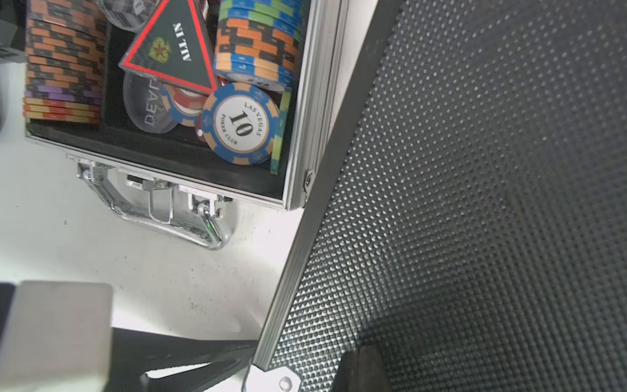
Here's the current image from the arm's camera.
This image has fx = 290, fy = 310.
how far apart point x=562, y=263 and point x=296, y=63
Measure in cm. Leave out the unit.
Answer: 12.9
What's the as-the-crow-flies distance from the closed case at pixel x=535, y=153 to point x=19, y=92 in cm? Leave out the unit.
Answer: 37.8
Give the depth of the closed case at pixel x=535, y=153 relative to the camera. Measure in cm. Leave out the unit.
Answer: 8.3
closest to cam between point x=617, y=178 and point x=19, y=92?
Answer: point x=617, y=178
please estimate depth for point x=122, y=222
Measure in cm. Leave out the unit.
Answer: 22.6
